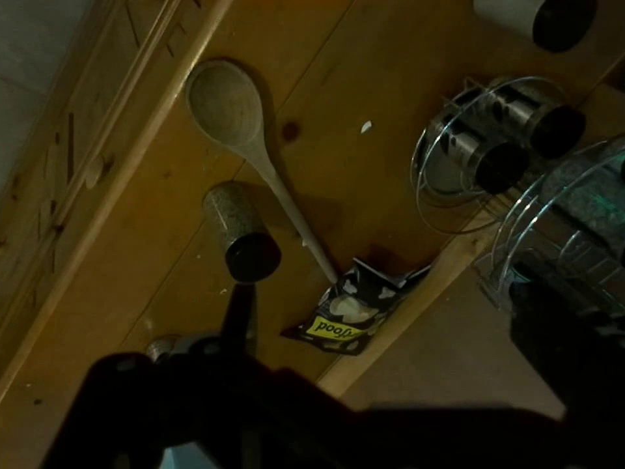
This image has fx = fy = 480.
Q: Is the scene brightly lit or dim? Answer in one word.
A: Dim
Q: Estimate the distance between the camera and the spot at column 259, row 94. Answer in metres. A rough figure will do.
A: 0.39
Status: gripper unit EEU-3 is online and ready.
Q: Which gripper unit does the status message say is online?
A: The status message says gripper unit EEU-3 is online.
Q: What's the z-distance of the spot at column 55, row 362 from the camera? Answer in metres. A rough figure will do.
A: 0.50
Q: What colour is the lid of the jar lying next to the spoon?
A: Black
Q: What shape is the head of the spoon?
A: The head of the spoon is oval.
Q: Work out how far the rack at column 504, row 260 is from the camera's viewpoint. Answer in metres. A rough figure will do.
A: 0.38
